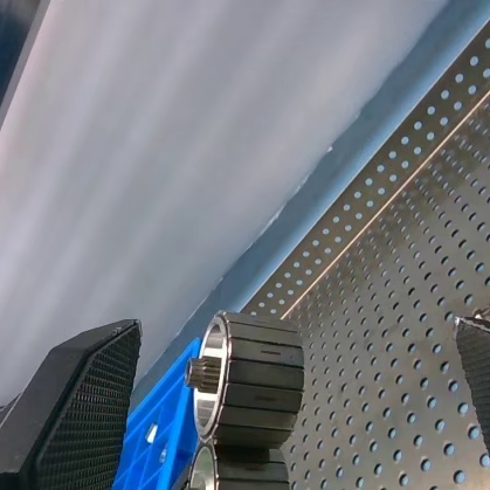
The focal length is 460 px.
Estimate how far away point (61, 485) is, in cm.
6.6
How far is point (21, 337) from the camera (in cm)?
86.1
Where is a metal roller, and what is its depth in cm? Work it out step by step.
Pixel: (245, 377)
Edges: (238, 445), (250, 316)
Span in the image = √((250 - 238)² + (445 - 316)²) = 130 px
Physical span ≈ 3.7 cm
Distance from the camera = focal length × physical span / span in the image = 460 × 3.7 / 130 = 13.1 cm
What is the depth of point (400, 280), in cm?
37.7
